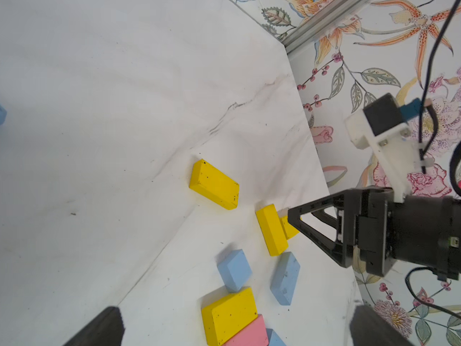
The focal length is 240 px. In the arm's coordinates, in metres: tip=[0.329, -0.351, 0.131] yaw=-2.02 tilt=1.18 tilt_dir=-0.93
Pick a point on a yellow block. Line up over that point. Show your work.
Yellow block: pixel (209, 183)
Going straight down, the gripper lands at: (110, 322)
Gap right in the picture ≈ 0.067 m
Gap up in the picture ≈ 0.121 m
Picture right, in the arm's axes = (cos(yaw), sin(yaw)) = (cos(-2.02), sin(-2.02)) = (-0.434, -0.901)
Picture up, in the arm's axes = (-sin(yaw), cos(yaw)) = (0.901, -0.434)
Move = gap right * picture right + gap up * picture up = 0.067 * (-0.434, -0.901) + 0.121 * (0.901, -0.434) = (0.080, -0.113) m
Goal = tip + move = (0.329, -0.351) + (0.080, -0.113) = (0.409, -0.464) m
Length of the move = sqrt(0.080^2 + (-0.113)^2) = 0.138 m
Already lined up (within 0.02 m)? 0.138 >= 0.02, so no
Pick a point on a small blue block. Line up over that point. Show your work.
Small blue block: pixel (235, 269)
Going straight down, the gripper lands at: (110, 322)
Gap right in the picture ≈ 0.112 m
Gap up in the picture ≈ 0.045 m
Picture right, in the arm's axes = (cos(yaw), sin(yaw)) = (cos(-2.02), sin(-2.02)) = (-0.434, -0.901)
Picture up, in the arm's axes = (-sin(yaw), cos(yaw)) = (0.901, -0.434)
Move = gap right * picture right + gap up * picture up = 0.112 * (-0.434, -0.901) + 0.045 * (0.901, -0.434) = (-0.008, -0.120) m
Goal = tip + move = (0.329, -0.351) + (-0.008, -0.120) = (0.321, -0.471) m
Length of the move = sqrt((-0.008)^2 + (-0.120)^2) = 0.120 m
Already lined up (within 0.02 m)? 0.120 >= 0.02, so no
